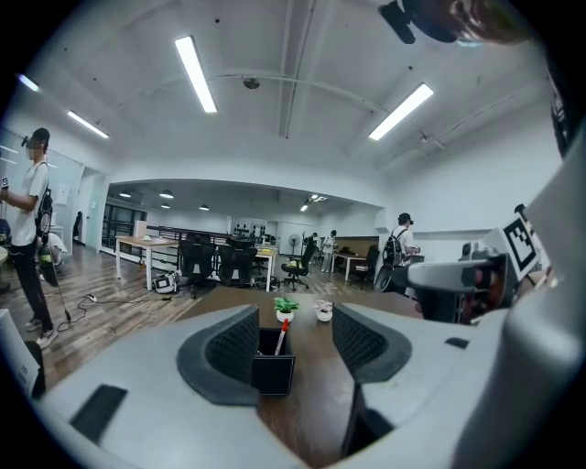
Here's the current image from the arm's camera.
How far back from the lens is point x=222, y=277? ~179.1 centimetres.
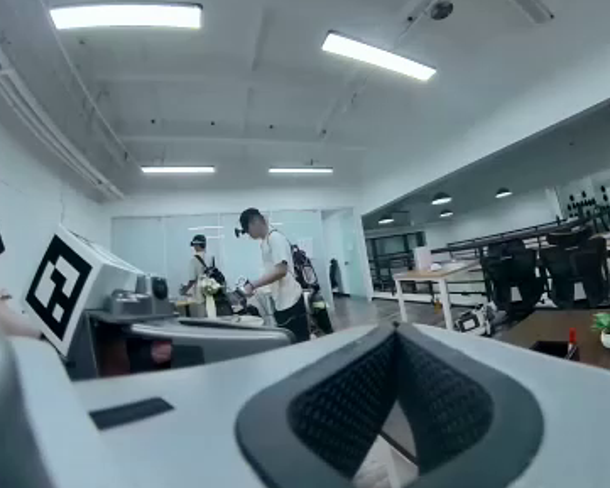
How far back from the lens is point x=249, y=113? ~427.4 centimetres.
